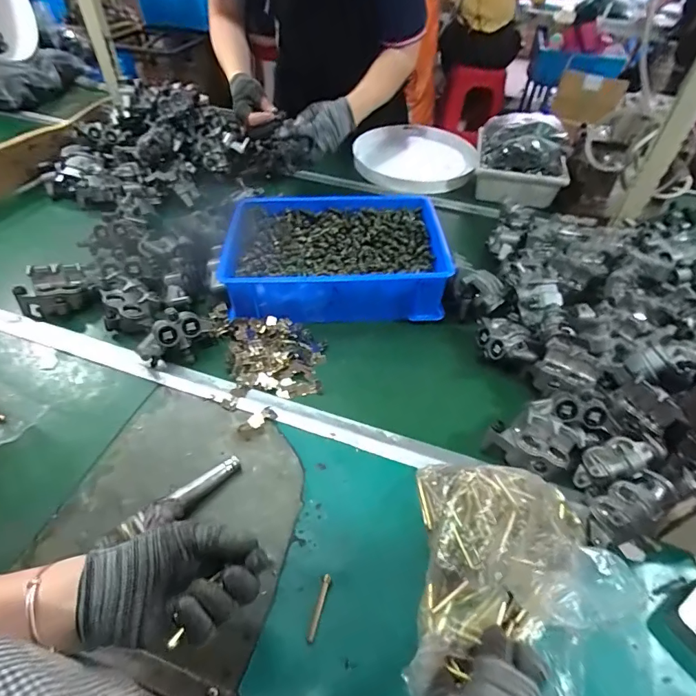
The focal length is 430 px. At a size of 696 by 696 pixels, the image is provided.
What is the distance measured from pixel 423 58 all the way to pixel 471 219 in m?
1.666

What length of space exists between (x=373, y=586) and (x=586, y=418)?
322 millimetres

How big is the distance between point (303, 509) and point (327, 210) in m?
0.541

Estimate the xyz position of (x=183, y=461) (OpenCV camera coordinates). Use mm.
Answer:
(-195, 135, 506)

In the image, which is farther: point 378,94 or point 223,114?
point 223,114

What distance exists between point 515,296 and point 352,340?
283 millimetres

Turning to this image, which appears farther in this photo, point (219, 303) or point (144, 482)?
point (219, 303)

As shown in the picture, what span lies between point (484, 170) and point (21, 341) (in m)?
0.929

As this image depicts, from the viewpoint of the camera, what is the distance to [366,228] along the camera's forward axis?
77.3 centimetres

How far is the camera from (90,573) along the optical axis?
299mm

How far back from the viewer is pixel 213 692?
14.24 inches

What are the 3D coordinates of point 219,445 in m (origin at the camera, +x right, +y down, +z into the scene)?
(-0.157, 0.120, 0.524)

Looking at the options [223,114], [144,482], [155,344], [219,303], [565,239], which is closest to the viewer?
[144,482]

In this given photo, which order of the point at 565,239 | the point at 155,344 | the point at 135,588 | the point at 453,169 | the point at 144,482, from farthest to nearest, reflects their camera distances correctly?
the point at 453,169, the point at 565,239, the point at 155,344, the point at 144,482, the point at 135,588

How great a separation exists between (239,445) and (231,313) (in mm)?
248

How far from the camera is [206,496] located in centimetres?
47.9

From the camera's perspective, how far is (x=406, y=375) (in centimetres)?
66.3

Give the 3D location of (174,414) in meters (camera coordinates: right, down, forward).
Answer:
(-0.226, 0.088, 0.559)

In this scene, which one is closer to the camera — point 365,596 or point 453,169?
point 365,596

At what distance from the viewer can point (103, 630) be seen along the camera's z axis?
0.944 feet

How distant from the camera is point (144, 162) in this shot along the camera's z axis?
969 mm

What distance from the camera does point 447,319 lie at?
699 millimetres

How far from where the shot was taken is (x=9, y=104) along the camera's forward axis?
4.070 ft
